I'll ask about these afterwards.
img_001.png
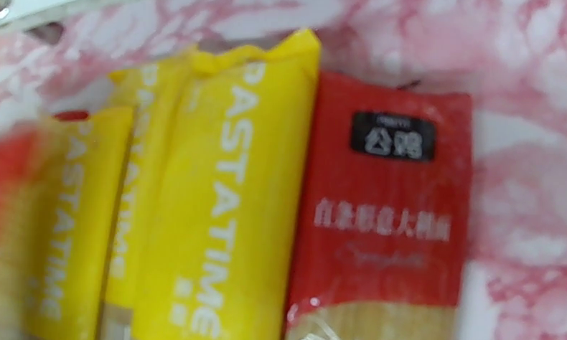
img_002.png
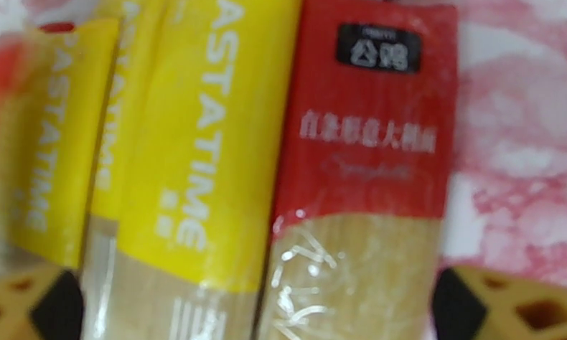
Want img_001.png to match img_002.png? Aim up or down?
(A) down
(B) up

(A)

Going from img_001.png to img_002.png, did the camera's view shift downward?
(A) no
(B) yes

(B)

